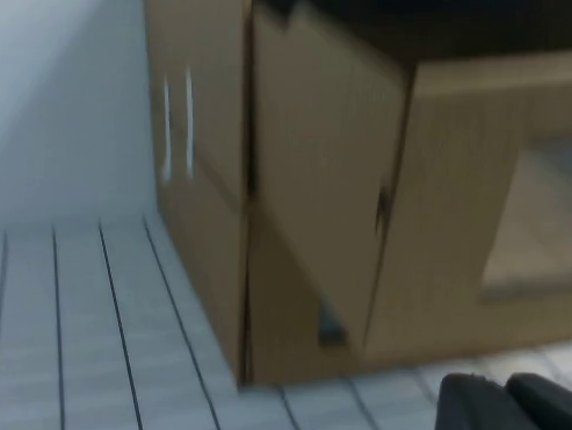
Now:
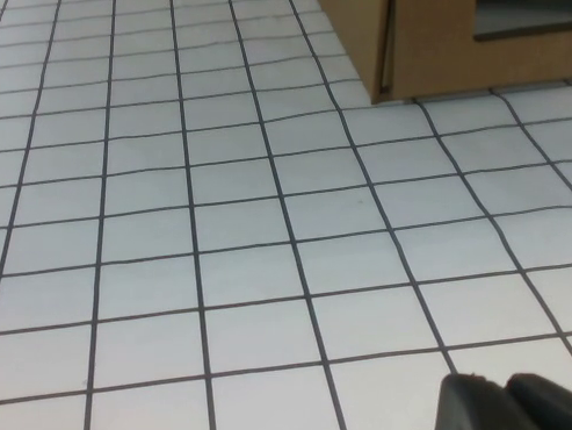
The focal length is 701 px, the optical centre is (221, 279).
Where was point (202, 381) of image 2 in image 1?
out of view
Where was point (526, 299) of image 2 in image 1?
out of view
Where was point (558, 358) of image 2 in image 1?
out of view
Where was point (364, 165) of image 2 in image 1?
out of view
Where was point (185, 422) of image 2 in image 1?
out of view
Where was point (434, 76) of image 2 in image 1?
[289, 366]
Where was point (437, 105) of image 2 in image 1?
[295, 389]
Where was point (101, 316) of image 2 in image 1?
out of view
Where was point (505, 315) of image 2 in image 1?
out of view
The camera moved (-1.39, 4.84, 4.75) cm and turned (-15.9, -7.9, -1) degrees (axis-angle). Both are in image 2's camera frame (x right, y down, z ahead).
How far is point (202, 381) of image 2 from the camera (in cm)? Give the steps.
Same point in image 1: out of view, so can't triangulate
Depth ~ 28.2 cm
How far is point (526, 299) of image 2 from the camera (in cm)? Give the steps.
Same point in image 1: out of view, so can't triangulate
Depth ~ 30.3 cm
